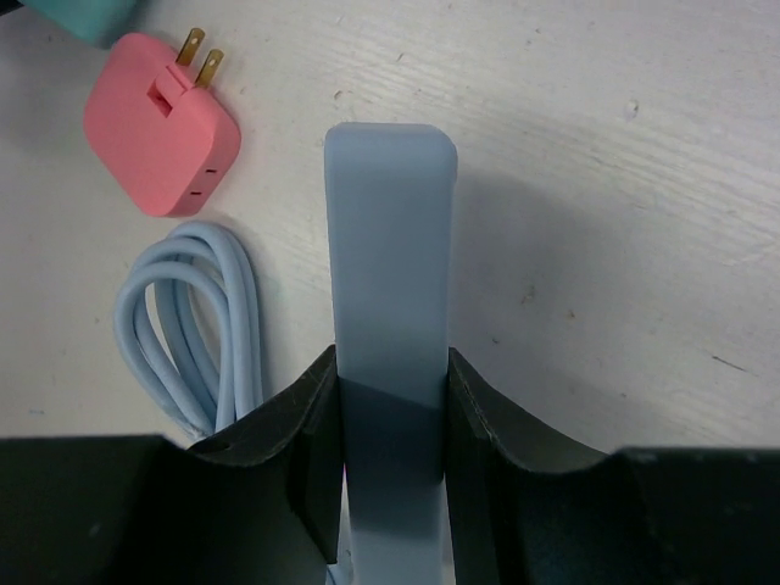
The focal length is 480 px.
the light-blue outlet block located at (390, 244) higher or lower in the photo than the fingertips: Higher.
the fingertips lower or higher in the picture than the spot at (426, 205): Lower.
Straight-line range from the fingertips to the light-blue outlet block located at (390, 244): 5.4 cm.
